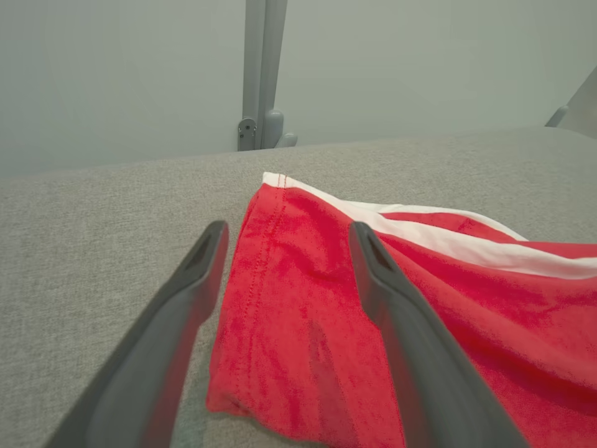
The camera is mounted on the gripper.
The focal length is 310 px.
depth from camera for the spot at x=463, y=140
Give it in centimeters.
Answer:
The depth of the spot at x=463, y=140 is 38.2 centimeters.
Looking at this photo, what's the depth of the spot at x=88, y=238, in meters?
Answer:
In this image, the depth of the spot at x=88, y=238 is roughly 0.183 meters.
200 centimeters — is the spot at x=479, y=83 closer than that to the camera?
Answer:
Yes
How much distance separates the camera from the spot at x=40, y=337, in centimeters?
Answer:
The spot at x=40, y=337 has a depth from the camera of 13.9 centimeters.
